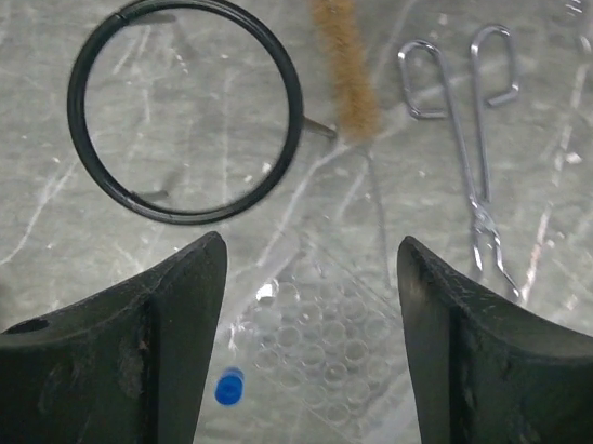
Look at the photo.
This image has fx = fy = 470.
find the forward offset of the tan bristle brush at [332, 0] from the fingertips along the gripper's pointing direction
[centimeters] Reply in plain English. Moving straight along its axis, the tool tip reaches the level of the tan bristle brush at [332, 0] after 16.7 cm.
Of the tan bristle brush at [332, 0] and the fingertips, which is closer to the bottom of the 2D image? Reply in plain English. The fingertips are nearer the bottom of the 2D image than the tan bristle brush at [332, 0].
